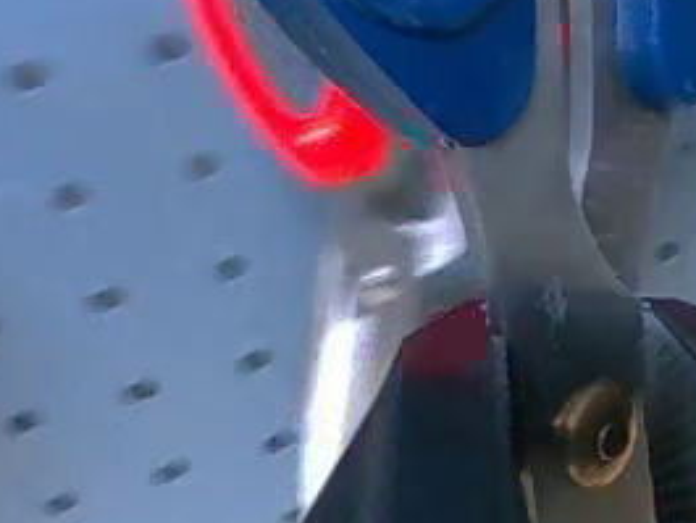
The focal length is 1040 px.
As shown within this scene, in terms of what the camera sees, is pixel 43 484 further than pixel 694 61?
Yes

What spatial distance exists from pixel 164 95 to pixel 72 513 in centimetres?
10.4

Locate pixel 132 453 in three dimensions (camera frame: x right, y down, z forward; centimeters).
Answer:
(-4.7, 4.3, 24.0)

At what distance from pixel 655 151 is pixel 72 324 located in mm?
152

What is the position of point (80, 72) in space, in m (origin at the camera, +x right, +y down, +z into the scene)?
(-0.048, -0.034, 0.193)

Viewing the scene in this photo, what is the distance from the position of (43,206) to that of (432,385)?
0.141m

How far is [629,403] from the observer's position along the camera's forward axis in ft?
0.321

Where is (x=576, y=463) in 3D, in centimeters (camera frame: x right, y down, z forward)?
(2.2, 1.9, 9.7)

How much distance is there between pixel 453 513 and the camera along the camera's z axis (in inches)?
2.63

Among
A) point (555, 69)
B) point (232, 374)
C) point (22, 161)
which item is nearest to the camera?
point (555, 69)

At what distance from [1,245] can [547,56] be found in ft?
0.477

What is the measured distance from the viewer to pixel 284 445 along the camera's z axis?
24.6 cm

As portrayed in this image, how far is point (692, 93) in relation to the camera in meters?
0.092

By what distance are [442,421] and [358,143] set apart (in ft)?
0.395

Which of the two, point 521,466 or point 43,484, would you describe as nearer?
point 521,466

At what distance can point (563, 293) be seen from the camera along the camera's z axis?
0.094 metres

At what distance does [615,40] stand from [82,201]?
0.137 metres

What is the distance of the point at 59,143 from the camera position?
200 millimetres

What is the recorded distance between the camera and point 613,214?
95 mm

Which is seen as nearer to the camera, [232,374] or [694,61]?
[694,61]

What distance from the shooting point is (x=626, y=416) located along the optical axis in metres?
0.098

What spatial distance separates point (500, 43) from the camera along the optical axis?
0.274 ft

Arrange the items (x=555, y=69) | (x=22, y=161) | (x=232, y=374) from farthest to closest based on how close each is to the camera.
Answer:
(x=232, y=374), (x=22, y=161), (x=555, y=69)
